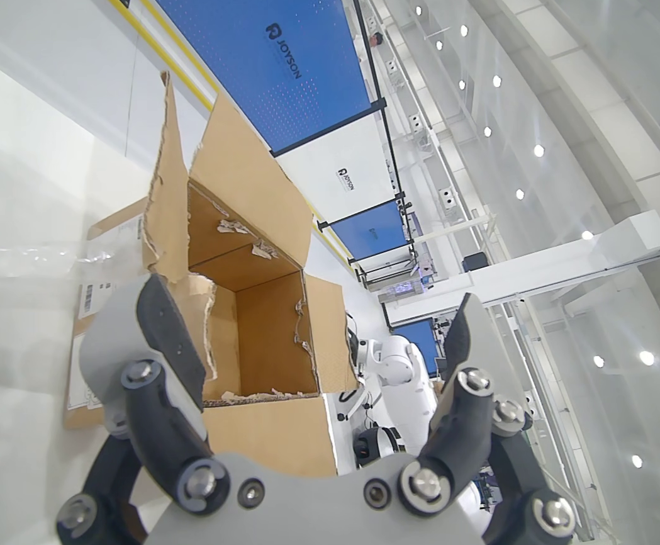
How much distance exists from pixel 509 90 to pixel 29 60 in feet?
30.064

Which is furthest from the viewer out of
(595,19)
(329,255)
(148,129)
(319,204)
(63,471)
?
(595,19)

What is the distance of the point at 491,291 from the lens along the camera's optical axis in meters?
6.332

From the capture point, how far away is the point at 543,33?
6557 mm

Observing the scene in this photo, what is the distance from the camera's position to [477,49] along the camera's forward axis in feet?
25.239

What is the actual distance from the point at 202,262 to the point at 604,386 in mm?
8999

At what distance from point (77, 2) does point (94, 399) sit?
5.941 ft

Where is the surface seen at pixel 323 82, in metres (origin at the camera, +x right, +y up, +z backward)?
(-0.047, 1.385, -2.195)

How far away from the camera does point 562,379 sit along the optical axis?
268.02 inches

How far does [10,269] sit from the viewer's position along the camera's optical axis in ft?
0.875

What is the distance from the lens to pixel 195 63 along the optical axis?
1937 mm

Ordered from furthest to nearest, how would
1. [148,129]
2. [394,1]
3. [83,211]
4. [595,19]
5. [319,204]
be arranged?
[394,1] > [595,19] > [319,204] > [148,129] > [83,211]

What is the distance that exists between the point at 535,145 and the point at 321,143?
22.121ft

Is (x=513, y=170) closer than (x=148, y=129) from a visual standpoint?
No

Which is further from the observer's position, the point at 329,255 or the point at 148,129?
the point at 329,255

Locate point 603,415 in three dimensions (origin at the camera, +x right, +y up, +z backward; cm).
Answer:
(604.5, -314.8, -637.3)

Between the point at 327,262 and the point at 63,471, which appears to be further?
the point at 327,262

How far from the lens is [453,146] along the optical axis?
8146 mm

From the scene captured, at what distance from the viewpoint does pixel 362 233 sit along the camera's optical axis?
4.289 metres

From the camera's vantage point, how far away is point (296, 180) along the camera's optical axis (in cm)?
308.7

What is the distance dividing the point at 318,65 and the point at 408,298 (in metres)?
5.444

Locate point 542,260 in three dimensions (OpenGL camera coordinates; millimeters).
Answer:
(4289, 243, -6180)

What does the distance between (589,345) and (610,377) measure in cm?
78.1
